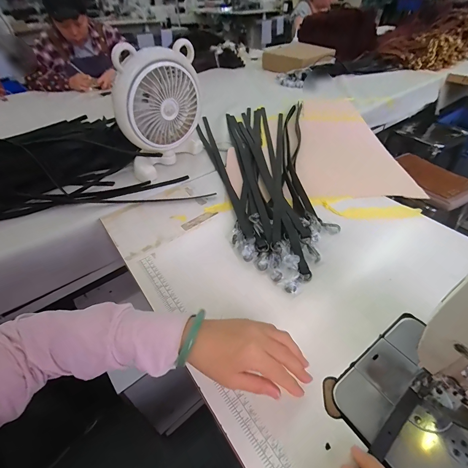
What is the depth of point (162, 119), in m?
0.603
